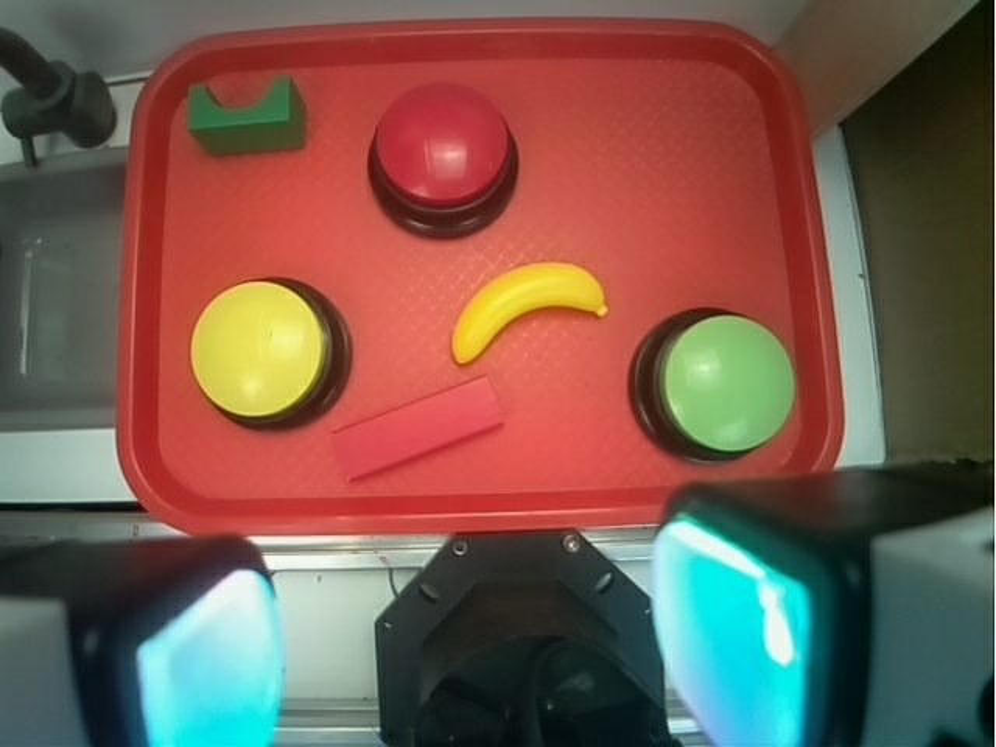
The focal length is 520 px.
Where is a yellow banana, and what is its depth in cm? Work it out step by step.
Position in the image: (522, 304)
Edge pixels: (455, 328), (596, 279)
Span in the image = sqrt((596 - 455)^2 + (328 - 279)^2) = 149 px
Real span: about 8.2 cm
Depth = focal length * real span / span in the image = 520 * 8.2 / 149 = 28.6 cm
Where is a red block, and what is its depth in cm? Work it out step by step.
Position in the image: (416, 427)
Edge pixels: (337, 459), (496, 400)
Span in the image = sqrt((496 - 337)^2 + (459 - 400)^2) = 170 px
Real span: about 9.0 cm
Depth = focal length * real span / span in the image = 520 * 9.0 / 170 = 27.5 cm
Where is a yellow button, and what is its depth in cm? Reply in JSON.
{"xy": [257, 347], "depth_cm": 25.4}
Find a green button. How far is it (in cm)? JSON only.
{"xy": [724, 383], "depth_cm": 25.7}
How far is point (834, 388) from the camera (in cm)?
27.5
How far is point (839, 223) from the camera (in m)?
0.31
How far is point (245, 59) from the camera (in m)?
0.29
